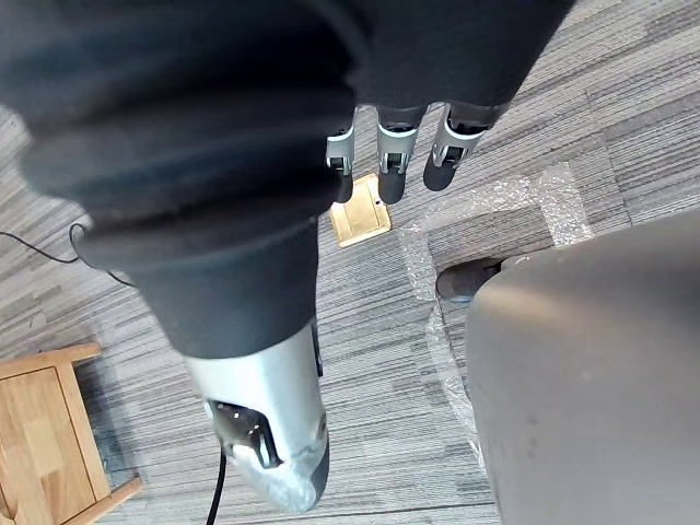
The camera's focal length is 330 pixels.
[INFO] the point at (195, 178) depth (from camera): 49 mm
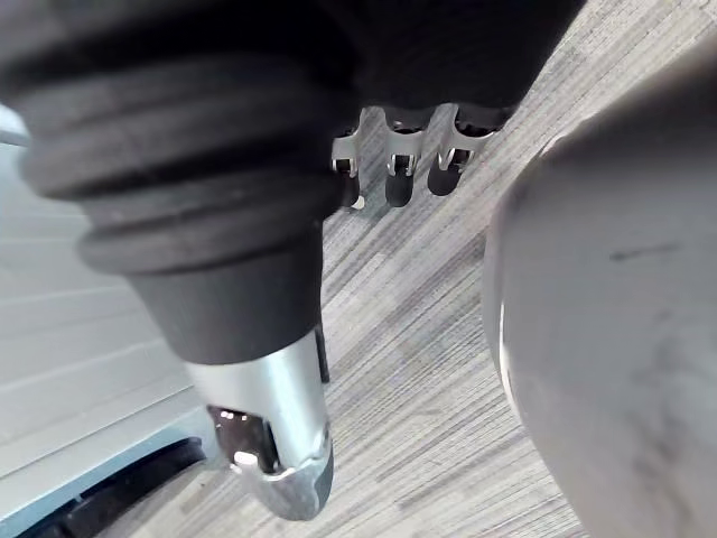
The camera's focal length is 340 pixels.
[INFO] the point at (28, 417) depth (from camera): 268 mm
